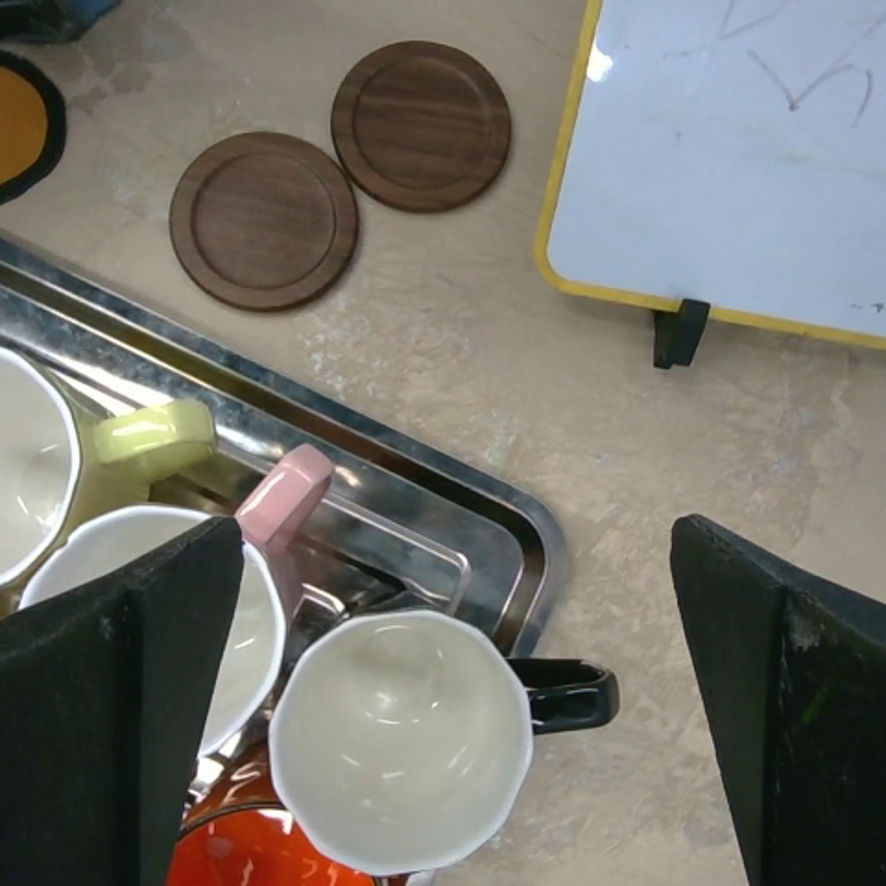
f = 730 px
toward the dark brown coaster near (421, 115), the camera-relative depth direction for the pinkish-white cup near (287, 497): farther
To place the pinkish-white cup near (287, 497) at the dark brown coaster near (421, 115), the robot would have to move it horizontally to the right in the image.
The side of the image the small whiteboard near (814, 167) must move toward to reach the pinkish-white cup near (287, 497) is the left.
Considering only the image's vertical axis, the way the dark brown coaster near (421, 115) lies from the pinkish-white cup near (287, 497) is up.
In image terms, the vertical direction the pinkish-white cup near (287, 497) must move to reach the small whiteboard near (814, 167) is up.
